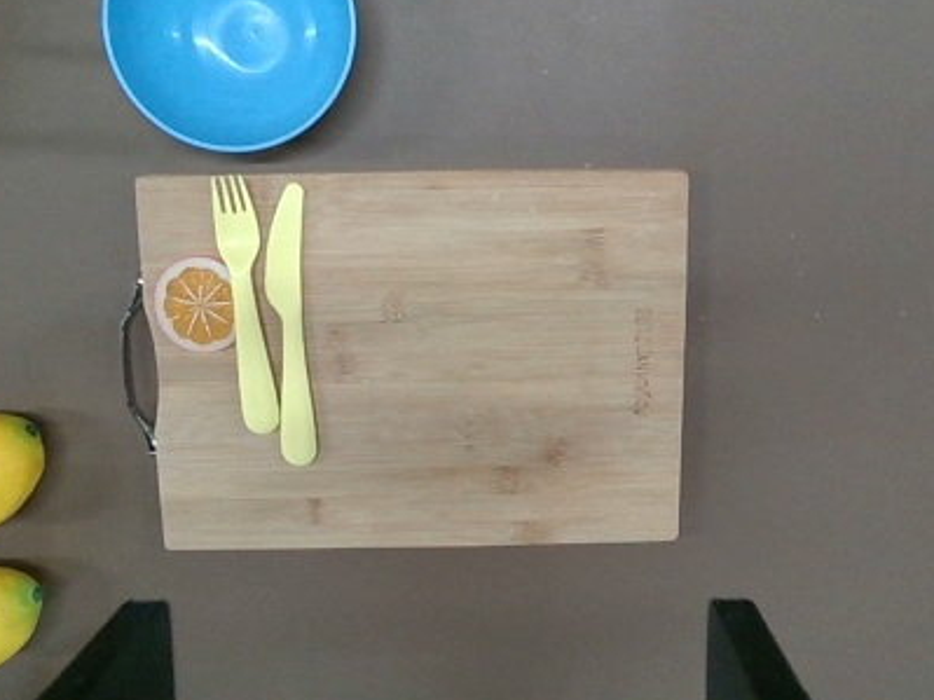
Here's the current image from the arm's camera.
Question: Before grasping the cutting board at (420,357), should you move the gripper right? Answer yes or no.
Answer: no

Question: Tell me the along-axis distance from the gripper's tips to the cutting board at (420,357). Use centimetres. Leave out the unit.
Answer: 39.2

